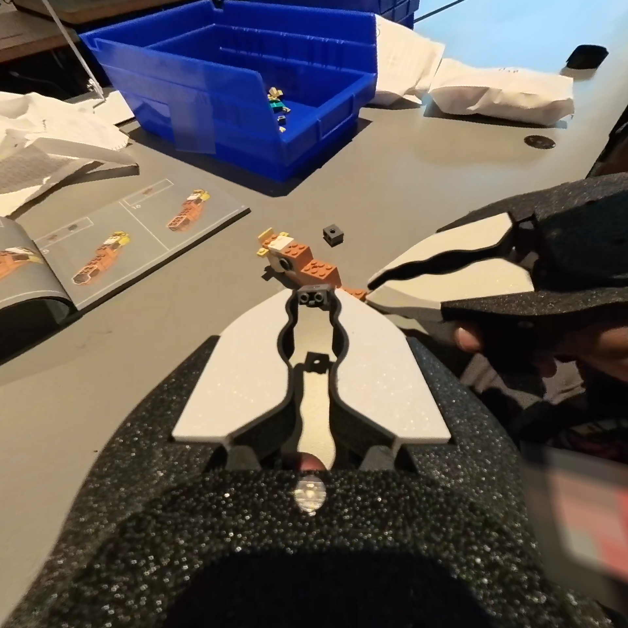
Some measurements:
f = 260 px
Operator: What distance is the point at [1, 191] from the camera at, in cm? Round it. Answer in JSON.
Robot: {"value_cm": 30}
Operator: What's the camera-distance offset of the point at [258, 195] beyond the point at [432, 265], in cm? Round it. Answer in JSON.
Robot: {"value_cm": 13}
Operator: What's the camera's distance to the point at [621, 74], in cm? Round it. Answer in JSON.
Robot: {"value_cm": 51}
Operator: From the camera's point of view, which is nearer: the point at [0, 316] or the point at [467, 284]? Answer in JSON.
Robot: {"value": "point at [467, 284]"}
